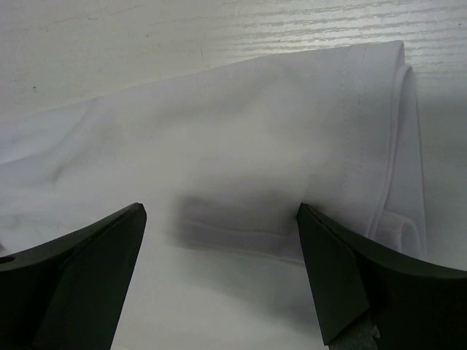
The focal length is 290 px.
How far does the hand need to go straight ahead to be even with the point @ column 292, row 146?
0.023 metres
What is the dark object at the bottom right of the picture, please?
A gripper finger
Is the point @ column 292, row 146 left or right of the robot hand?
right
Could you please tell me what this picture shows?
A folded piece of white fabric lies on a pale wood-grain surface, with two dark gripper fingers reaching in from the bottom of the view.
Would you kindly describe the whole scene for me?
The view looks down on a pale surface with a wood-grain pattern, much of it covered by a white cloth with folds and soft creases. Two dark gripper fingers come in from the lower left and lower right, over the cloth. The lighting is rather dim, with soft shadows on the fabric.
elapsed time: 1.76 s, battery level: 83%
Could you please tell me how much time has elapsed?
The elapsed time is 1.76 s.
